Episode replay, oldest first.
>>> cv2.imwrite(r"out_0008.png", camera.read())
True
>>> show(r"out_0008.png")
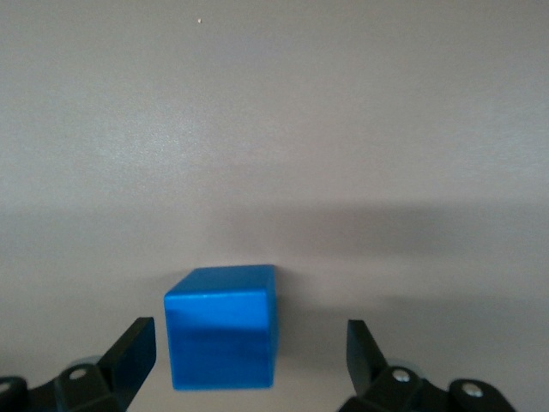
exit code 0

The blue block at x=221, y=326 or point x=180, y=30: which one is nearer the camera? the blue block at x=221, y=326
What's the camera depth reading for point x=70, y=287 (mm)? 215 mm
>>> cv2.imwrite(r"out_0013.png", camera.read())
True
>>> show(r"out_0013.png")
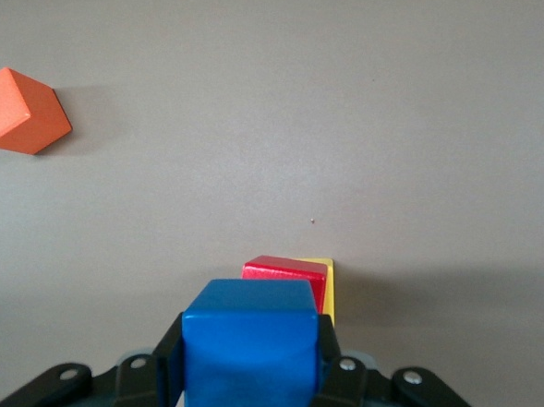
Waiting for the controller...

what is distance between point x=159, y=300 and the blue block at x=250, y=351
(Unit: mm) 221 mm
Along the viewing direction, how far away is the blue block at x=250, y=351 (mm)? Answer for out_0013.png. 133 mm
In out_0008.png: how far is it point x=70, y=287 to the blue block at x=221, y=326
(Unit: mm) 124 mm
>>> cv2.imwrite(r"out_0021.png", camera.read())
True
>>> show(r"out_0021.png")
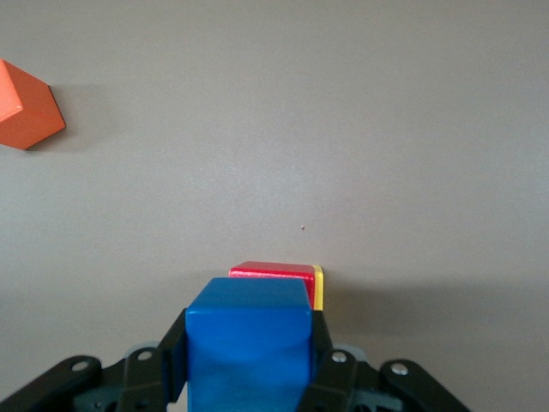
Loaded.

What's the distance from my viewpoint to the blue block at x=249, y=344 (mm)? 136 mm
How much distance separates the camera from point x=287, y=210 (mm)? 290 mm
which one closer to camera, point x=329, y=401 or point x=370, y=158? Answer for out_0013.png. point x=329, y=401
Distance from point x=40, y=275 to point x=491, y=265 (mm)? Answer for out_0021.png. 403 mm
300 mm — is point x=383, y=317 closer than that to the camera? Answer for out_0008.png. yes
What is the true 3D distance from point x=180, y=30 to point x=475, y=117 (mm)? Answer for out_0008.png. 183 mm
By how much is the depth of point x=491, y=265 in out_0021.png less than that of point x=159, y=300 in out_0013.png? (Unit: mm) 63 mm
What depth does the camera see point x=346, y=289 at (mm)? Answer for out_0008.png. 203 mm
